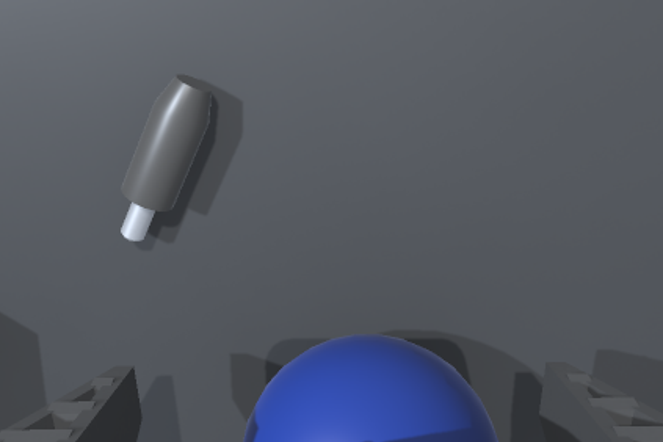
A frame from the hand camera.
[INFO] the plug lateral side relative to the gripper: Left.
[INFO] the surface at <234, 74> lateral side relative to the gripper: Left.
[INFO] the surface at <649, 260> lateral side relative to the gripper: Right.
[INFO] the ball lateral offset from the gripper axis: Right by 0.2 inches.
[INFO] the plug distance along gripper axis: 0.6 inches.
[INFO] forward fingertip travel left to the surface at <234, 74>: 1.1 inches.
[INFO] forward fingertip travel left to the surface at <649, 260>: 1.0 inches.
